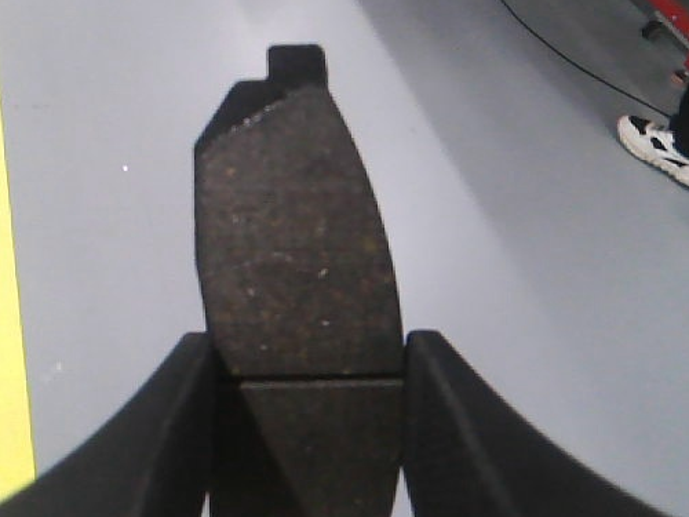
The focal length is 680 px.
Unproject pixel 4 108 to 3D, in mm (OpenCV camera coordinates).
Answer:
(-726, -320, 1406)

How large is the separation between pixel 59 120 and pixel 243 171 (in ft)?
4.752

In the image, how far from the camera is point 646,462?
127.2 cm

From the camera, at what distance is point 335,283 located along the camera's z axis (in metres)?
0.123

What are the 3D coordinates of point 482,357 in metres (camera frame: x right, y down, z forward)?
(0.260, 0.186, 1.315)

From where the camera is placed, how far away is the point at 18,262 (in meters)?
1.201

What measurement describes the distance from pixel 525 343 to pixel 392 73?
81.3cm

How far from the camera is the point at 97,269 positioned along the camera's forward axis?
122.9cm

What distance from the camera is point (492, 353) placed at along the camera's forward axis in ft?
4.360

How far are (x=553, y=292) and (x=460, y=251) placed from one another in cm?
20.7

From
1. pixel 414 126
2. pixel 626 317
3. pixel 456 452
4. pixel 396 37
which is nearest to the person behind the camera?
pixel 456 452

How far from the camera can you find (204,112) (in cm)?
153.1

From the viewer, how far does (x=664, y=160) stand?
1.737 m

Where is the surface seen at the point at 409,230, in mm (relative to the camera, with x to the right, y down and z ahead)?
(140, -60, 1464)

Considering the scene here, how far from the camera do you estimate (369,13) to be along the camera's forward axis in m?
1.929

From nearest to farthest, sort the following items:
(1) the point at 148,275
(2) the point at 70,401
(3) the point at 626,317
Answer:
(2) the point at 70,401, (1) the point at 148,275, (3) the point at 626,317

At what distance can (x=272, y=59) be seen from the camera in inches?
5.15

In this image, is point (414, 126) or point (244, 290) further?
point (414, 126)

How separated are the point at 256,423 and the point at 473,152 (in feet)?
5.275

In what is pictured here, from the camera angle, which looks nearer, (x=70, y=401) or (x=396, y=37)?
(x=70, y=401)

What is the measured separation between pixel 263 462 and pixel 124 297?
115.0 centimetres

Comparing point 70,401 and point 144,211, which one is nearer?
point 70,401

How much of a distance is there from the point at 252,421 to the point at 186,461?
0.022m
